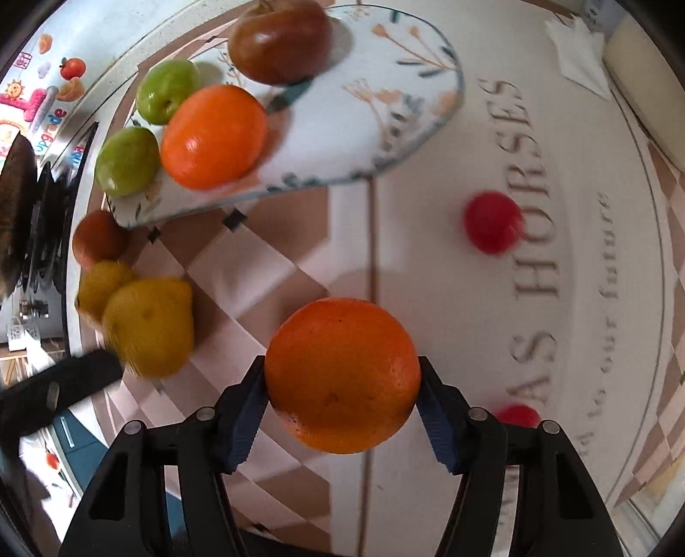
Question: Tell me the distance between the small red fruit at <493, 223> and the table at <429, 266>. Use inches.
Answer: 1.5 in.

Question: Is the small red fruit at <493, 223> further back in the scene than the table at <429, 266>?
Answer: No.

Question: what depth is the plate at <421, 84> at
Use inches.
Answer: 4.5 in.

